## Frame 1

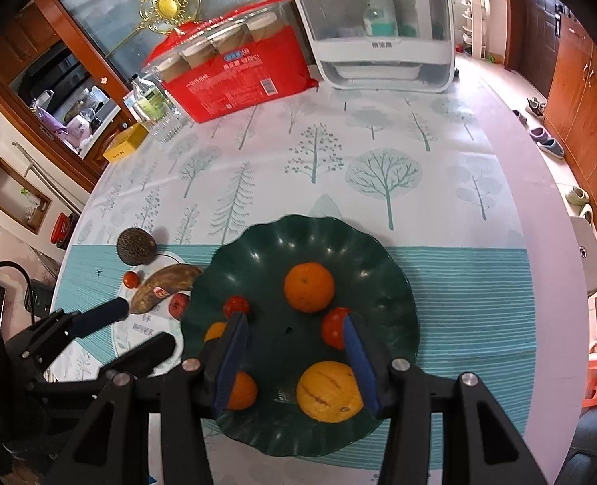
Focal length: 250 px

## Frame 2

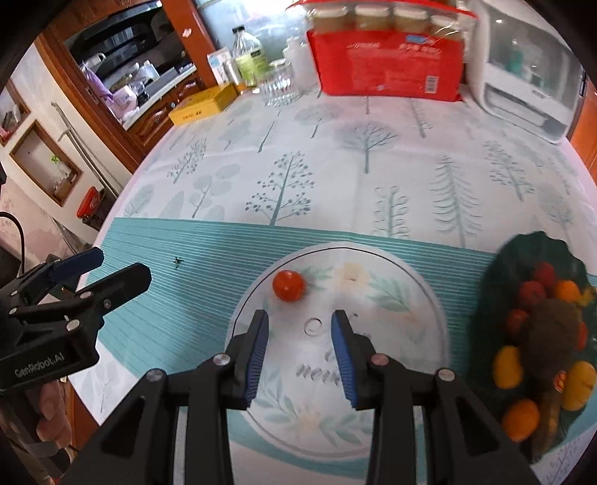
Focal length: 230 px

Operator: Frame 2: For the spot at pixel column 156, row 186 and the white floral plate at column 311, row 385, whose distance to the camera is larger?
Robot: The spot at pixel column 156, row 186.
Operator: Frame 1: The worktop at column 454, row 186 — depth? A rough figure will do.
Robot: Approximately 10 in.
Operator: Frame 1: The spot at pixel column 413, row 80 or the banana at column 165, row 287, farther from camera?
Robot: The spot at pixel column 413, row 80.
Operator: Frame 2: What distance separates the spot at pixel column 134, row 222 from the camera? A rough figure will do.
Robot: Approximately 13 in.
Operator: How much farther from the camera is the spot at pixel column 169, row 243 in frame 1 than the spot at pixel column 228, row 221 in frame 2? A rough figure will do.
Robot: 3 in.
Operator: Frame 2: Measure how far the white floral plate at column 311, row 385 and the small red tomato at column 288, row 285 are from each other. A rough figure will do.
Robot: Approximately 3 in.
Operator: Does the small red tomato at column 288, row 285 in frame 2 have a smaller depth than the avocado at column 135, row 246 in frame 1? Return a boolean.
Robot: True
